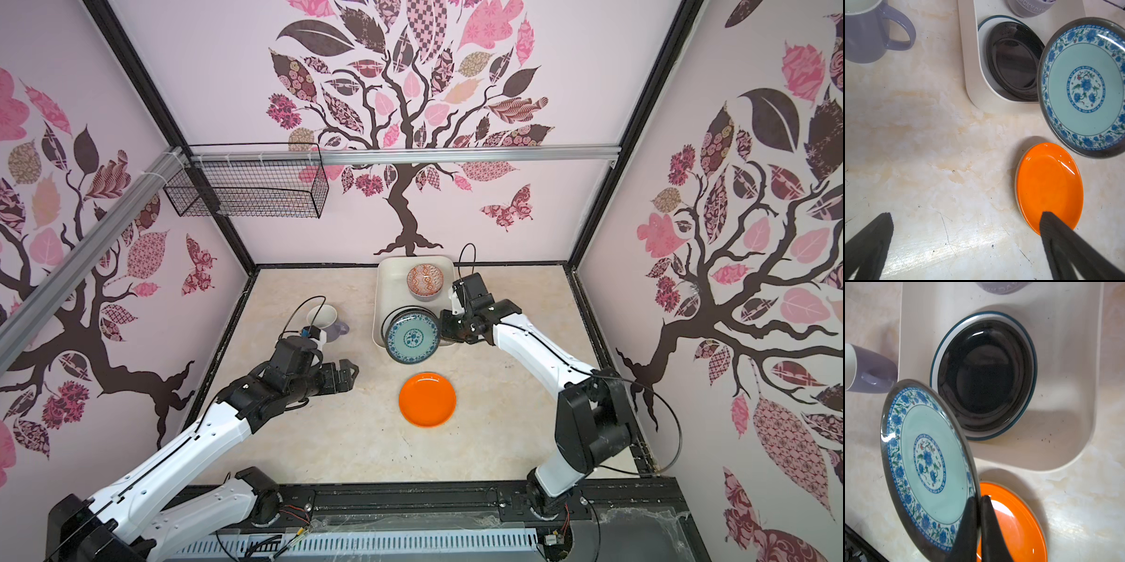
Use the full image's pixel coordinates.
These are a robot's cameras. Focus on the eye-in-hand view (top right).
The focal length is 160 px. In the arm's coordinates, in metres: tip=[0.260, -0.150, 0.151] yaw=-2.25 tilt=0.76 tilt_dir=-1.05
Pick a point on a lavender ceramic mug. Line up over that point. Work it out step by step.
Lavender ceramic mug: at (852, 31)
Spot straight below the gripper: (930, 195)
Error right in the image ≈ -0.099 m
Error up in the image ≈ 0.166 m
Image right, in the arm's axes = (cos(yaw), sin(yaw)) = (cos(-2.25), sin(-2.25)) = (-0.628, -0.778)
Image up, in the arm's axes = (-sin(yaw), cos(yaw)) = (0.778, -0.628)
Move = error right × image right + error up × image up = -0.099 × (-0.628, -0.778) + 0.166 × (0.778, -0.628) = (0.191, -0.027) m
New position = tip + move = (0.260, -0.150) + (0.191, -0.027) = (0.451, -0.177) m
Distance to move = √(0.191² + (-0.027)²) = 0.193 m
Lined up to begin with (within 0.02 m)? 0.193 ≥ 0.02, so no
